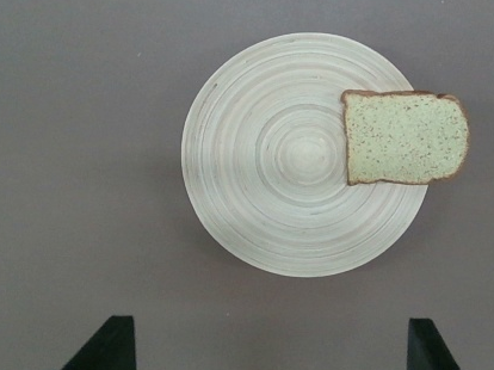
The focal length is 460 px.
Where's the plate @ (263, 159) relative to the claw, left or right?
Left.

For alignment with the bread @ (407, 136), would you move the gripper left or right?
Right.

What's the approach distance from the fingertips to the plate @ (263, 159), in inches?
About 16.4 inches.

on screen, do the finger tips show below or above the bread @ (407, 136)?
Below.

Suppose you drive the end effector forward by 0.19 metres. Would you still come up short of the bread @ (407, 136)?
Yes.

